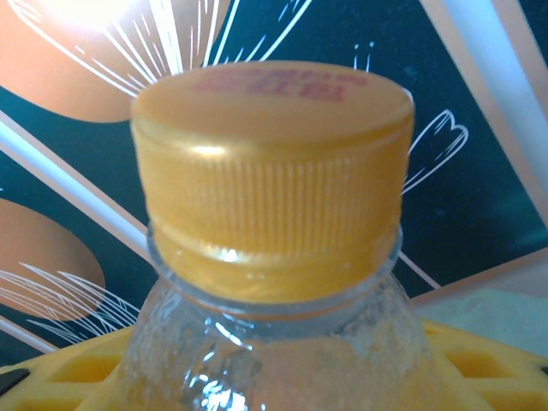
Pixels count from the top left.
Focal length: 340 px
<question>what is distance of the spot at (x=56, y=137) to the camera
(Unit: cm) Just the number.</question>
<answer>30.4</answer>
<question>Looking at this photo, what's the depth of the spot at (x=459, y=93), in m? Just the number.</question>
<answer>0.237</answer>
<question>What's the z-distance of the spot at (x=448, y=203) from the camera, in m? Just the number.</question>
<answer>0.290</answer>
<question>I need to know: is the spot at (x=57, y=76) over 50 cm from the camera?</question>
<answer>nope</answer>
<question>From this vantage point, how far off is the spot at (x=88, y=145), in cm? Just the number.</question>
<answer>30.5</answer>
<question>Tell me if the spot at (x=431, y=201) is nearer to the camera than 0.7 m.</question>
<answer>yep</answer>
